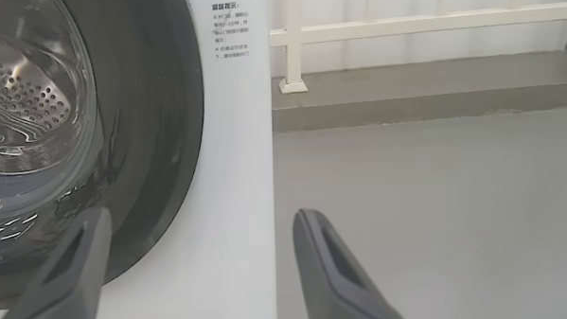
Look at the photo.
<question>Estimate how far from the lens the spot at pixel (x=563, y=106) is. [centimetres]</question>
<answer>approx. 139.0 cm</answer>
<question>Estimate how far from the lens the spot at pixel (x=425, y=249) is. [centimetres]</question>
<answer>approx. 88.6 cm</answer>
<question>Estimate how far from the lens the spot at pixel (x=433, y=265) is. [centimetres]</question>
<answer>approx. 84.6 cm</answer>
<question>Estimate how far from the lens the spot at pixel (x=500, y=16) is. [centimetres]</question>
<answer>approx. 140.7 cm</answer>
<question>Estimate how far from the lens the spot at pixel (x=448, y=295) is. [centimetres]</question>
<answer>approx. 78.7 cm</answer>
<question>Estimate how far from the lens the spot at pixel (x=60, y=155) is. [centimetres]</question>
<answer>approx. 44.8 cm</answer>
